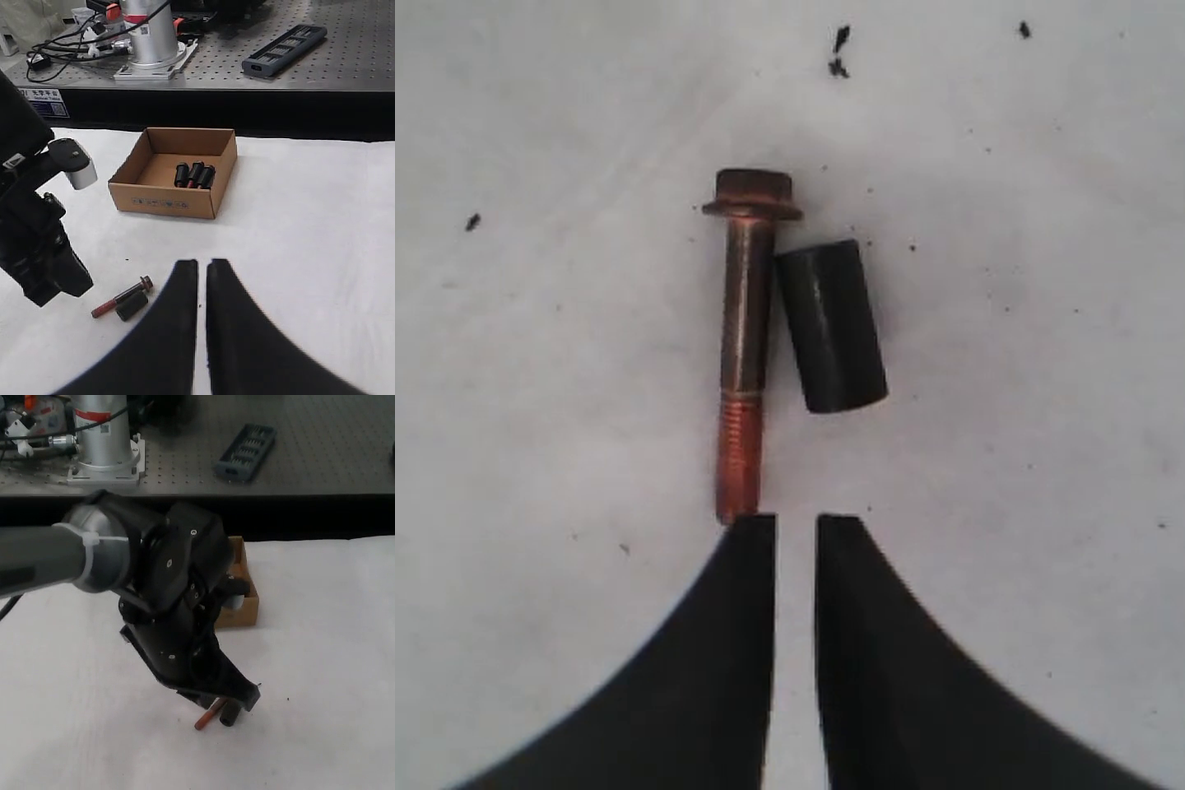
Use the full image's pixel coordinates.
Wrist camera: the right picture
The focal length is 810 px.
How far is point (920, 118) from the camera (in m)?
0.18
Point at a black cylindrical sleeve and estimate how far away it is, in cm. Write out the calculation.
Position in the image: (833, 326)
Endpoints: (815, 247), (848, 410)
Apparent span = √((848 − 815)² + (410 − 247)²) = 166 px
Real span ≈ 3.3 cm
Depth = focal length × real span / apparent span = 810 × 3.3 / 166 = 16.1 cm
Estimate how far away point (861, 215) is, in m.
0.17
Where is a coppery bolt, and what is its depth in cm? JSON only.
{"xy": [742, 370], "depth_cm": 16.4}
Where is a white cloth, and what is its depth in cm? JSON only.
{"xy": [1118, 496], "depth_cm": 18.7}
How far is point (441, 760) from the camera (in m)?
0.17
